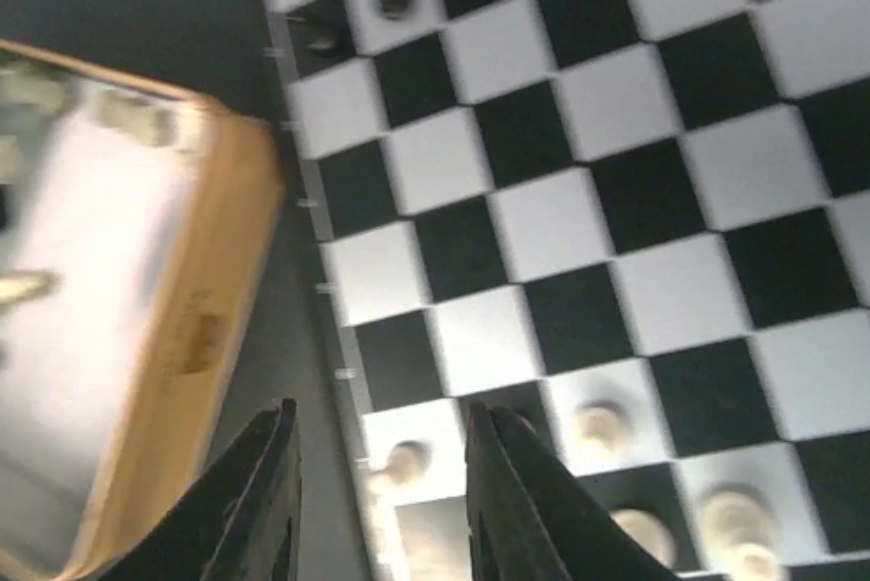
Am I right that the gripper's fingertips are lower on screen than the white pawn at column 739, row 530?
no
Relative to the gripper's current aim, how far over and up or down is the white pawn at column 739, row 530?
right by 0.095 m; down by 0.084 m
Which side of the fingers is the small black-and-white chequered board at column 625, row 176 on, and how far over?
right by 0.079 m
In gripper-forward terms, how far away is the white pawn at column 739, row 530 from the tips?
around 0.054 m
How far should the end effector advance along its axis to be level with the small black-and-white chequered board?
around 0.133 m
